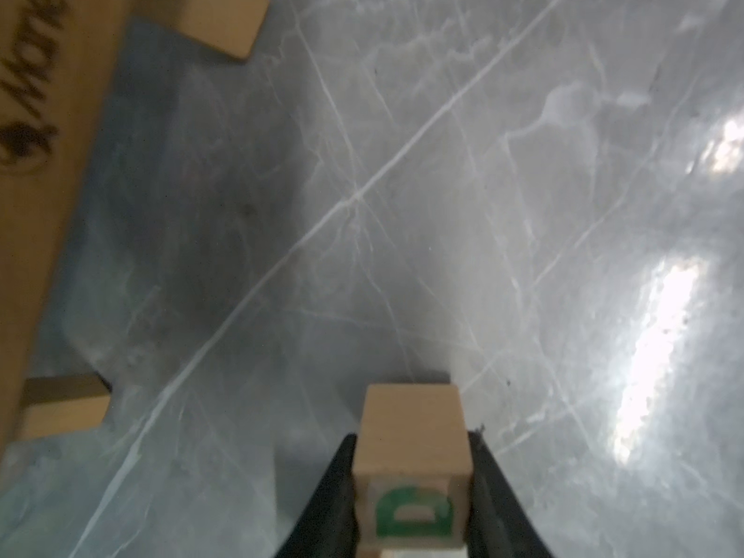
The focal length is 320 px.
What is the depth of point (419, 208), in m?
0.098
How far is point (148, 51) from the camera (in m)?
0.103
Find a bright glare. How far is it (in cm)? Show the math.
Pixel: (670, 296)
Edge pixels: (621, 463), (683, 260)
Apparent span = √((683 - 621)² + (463 - 260)²) = 212 px
True span ≈ 6.3 cm
Depth = focal length · true span / apparent span = 320 · 6.3 / 212 = 9.5 cm
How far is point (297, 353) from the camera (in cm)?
11.6
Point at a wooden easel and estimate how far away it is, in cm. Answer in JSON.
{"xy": [28, 49], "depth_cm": 5.0}
